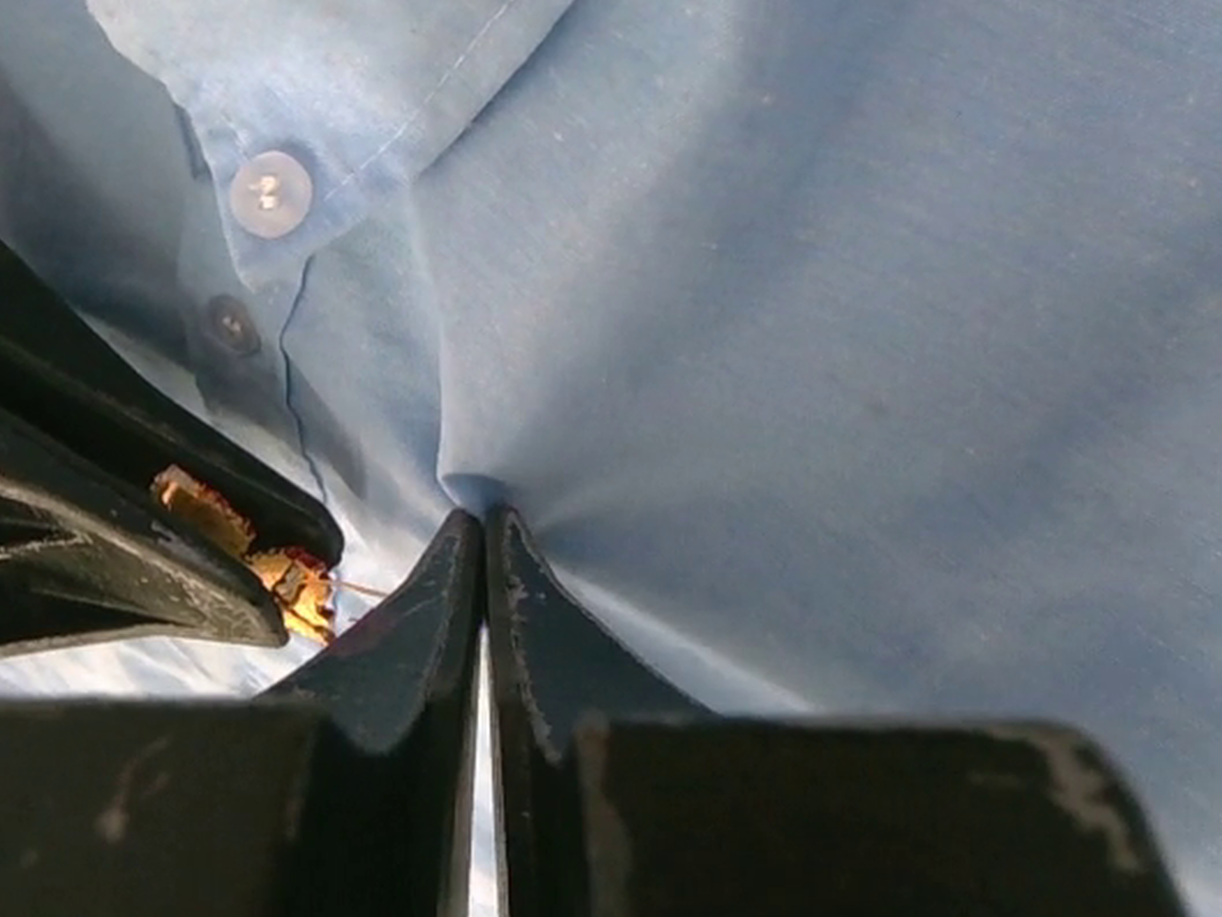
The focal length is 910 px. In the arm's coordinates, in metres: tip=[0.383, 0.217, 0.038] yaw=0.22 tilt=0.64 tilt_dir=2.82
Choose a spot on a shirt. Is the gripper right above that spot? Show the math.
Shirt: at (763, 215)
Where the gripper would land: (510, 494)
Gap right in the picture: about 0.034 m
Gap up in the picture: about 0.057 m
Picture right, in the arm's axes = (cos(yaw), sin(yaw)) = (cos(0.22), sin(0.22)) = (0.976, 0.218)
Picture up, in the arm's axes = (-sin(yaw), cos(yaw)) = (-0.218, 0.976)
Move = gap right * picture right + gap up * picture up = 0.034 * (0.976, 0.218) + 0.057 * (-0.218, 0.976) = (0.021, 0.063) m
Target = tip + move = (0.383, 0.217) + (0.021, 0.063) = (0.404, 0.280) m
Distance to move = sqrt(0.021^2 + 0.063^2) = 0.066 m
Lined up (within 0.02 m)? 0.066 >= 0.02, so no
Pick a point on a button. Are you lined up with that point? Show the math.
Button: at (269, 190)
Where the gripper would land: (510, 494)
Gap right in the picture: about -0.040 m
Gap up in the picture: about 0.048 m
Picture right, in the arm's axes = (cos(yaw), sin(yaw)) = (cos(0.22), sin(0.22)) = (0.976, 0.218)
Picture up, in the arm's axes = (-sin(yaw), cos(yaw)) = (-0.218, 0.976)
Move = gap right * picture right + gap up * picture up = -0.040 * (0.976, 0.218) + 0.048 * (-0.218, 0.976) = (-0.050, 0.038) m
Target = tip + move = (0.383, 0.217) + (-0.050, 0.038) = (0.333, 0.255) m
Distance to move = sqrt((-0.050)^2 + 0.038^2) = 0.063 m
Lined up (within 0.02 m)? 0.063 >= 0.02, so no
